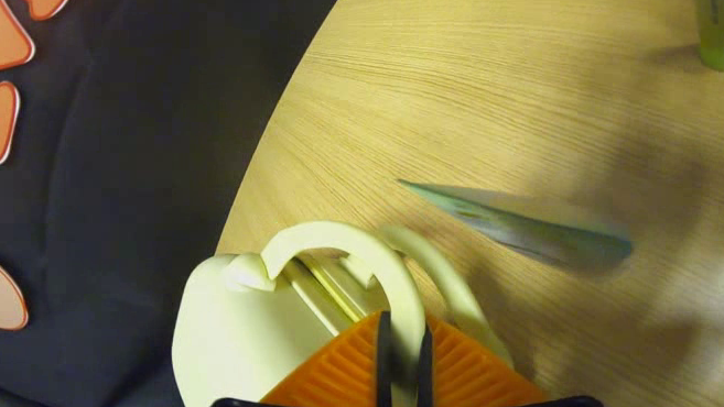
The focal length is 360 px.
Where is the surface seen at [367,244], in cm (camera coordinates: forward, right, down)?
(17.0, 0.2, 2.3)

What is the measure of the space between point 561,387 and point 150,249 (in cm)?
67.4

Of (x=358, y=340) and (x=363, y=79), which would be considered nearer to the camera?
(x=358, y=340)

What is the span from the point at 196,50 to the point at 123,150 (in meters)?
0.22

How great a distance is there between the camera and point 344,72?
411 mm

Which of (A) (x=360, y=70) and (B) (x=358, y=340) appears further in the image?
(A) (x=360, y=70)

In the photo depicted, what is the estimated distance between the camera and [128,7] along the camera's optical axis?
328 millimetres

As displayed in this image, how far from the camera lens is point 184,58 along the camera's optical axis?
1.417 feet

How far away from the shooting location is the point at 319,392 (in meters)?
0.10

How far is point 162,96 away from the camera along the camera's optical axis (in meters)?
0.46

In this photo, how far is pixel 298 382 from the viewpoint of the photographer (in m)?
0.10

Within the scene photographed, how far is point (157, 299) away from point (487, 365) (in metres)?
0.73

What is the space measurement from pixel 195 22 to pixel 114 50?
136 millimetres

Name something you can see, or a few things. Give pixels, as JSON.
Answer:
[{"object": "blurred greenish tube", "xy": [533, 226]}, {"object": "cream suitcase", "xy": [225, 338]}, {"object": "green cap", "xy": [717, 55]}]

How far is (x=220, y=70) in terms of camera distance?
0.47 m

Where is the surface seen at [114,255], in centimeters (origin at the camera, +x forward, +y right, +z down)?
(53.8, -46.7, 12.4)

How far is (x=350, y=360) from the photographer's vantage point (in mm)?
116
